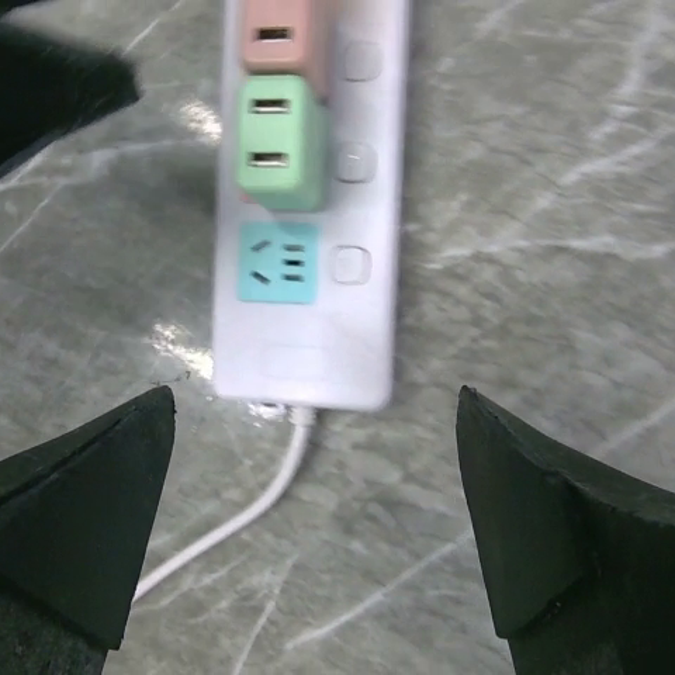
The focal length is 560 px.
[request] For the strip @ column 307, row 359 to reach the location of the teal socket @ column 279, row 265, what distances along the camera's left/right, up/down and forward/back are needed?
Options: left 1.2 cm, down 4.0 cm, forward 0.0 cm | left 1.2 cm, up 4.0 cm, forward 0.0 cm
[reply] left 1.2 cm, up 4.0 cm, forward 0.0 cm
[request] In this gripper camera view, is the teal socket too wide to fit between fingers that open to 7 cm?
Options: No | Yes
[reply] No
